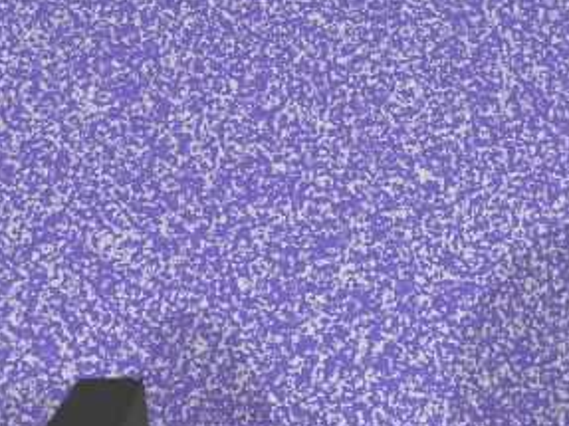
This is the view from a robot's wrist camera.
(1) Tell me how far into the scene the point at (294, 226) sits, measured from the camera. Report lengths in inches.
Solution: 12.0
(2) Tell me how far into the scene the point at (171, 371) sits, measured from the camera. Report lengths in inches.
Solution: 11.7
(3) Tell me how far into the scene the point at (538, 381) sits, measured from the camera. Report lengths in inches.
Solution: 11.4
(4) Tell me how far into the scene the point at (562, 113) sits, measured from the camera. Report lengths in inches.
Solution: 12.0
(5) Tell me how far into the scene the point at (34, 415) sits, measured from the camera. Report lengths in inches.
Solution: 11.8
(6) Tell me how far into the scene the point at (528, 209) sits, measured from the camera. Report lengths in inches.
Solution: 11.8
